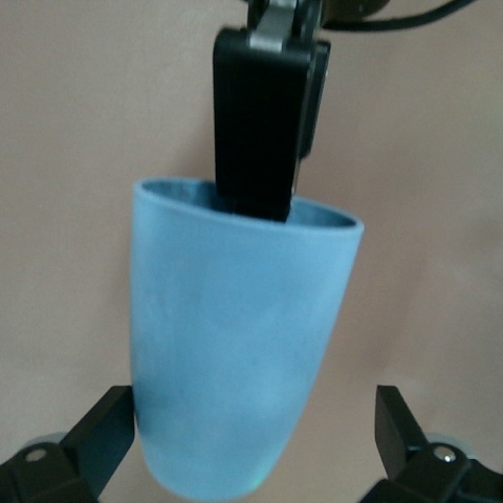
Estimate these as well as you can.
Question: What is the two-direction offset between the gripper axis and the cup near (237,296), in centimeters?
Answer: Left 0.2 centimetres, up 5.5 centimetres

